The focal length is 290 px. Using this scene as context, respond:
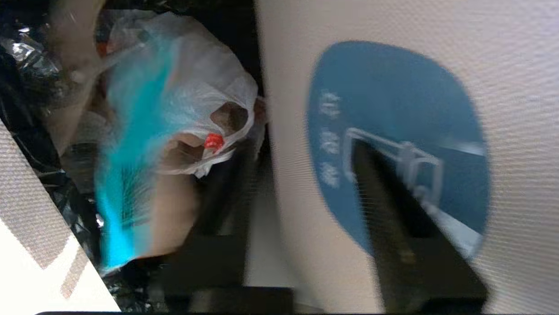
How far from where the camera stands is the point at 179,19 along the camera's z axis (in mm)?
356

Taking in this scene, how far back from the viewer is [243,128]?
13.82 inches

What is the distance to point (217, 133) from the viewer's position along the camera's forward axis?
1.138 feet

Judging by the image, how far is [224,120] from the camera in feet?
1.129

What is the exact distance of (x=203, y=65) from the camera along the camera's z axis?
0.326m

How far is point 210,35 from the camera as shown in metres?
0.352
